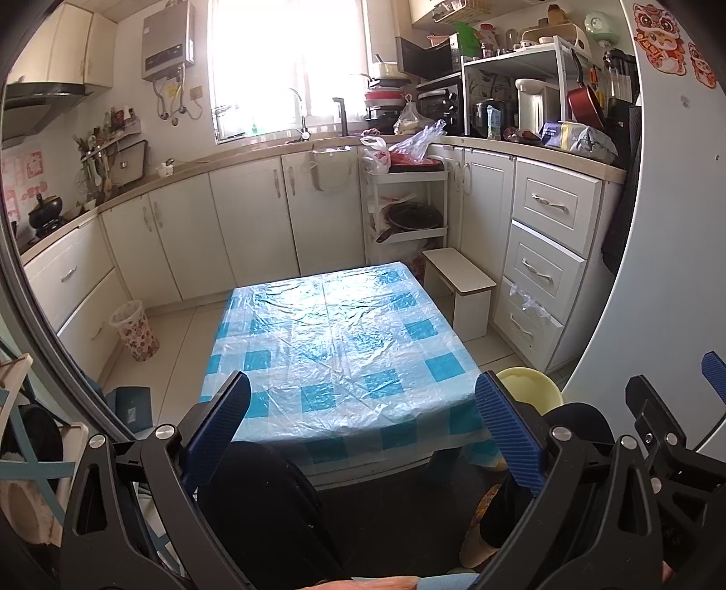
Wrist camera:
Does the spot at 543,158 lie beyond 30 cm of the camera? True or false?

True

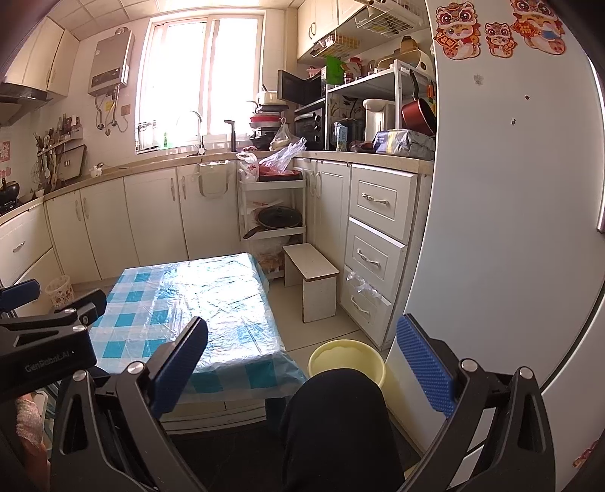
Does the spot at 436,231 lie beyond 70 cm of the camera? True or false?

False

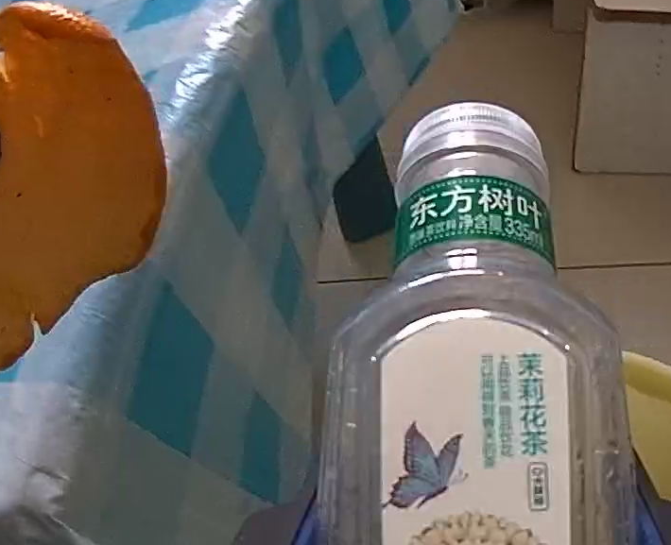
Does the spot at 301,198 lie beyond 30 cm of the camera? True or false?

True

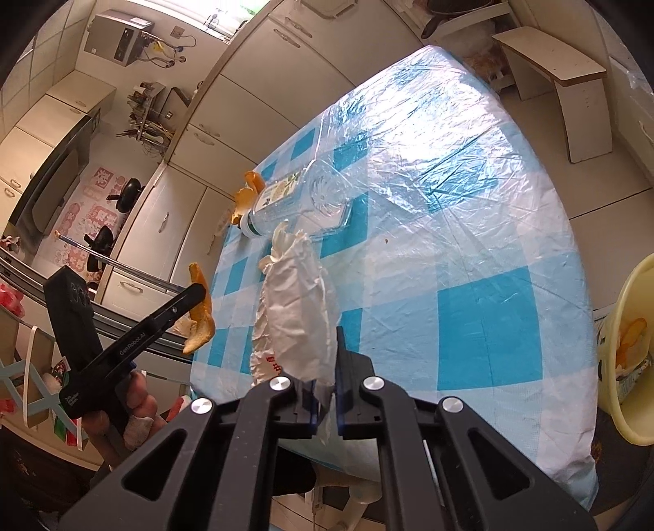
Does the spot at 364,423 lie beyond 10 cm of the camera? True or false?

False

